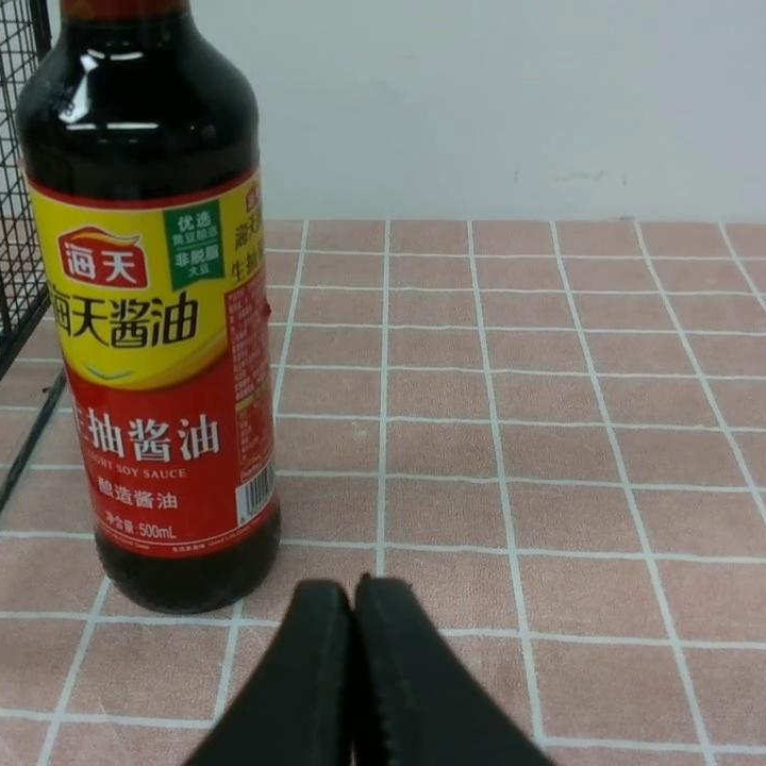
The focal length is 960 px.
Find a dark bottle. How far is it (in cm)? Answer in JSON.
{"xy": [137, 107], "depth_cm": 23.6}
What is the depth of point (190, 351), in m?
0.27
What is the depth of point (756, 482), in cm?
39.6
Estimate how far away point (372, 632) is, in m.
0.10
